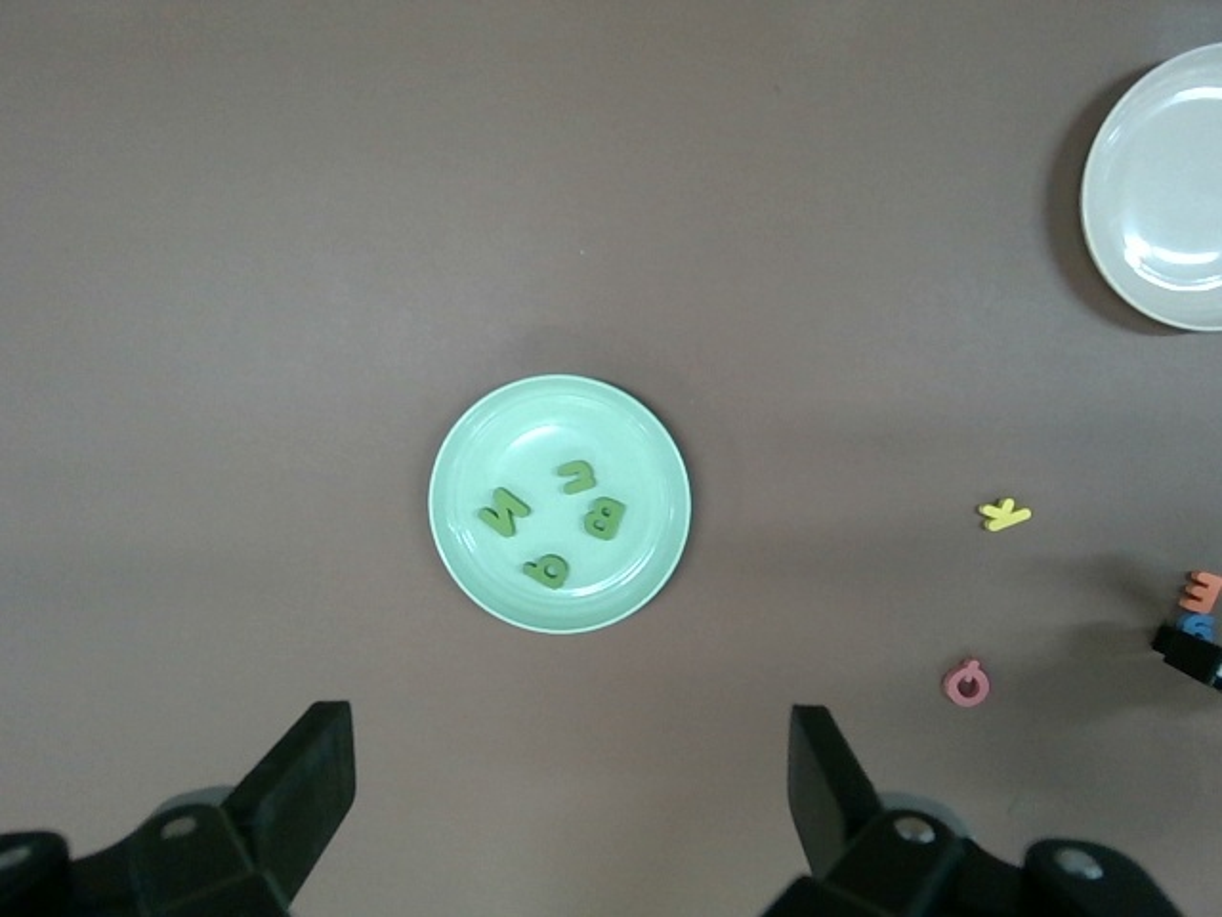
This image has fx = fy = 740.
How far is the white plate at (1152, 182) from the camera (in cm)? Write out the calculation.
Actual span ≈ 16.9 cm
Edge pixels: (1151, 71), (1151, 316)
Span in the image = 316 − 71 = 245 px
Depth = focal length × actual span / span in the image = 740 × 16.9 / 245 = 51.0 cm
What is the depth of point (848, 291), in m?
0.563
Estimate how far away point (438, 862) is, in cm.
63.0
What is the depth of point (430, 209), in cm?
56.4
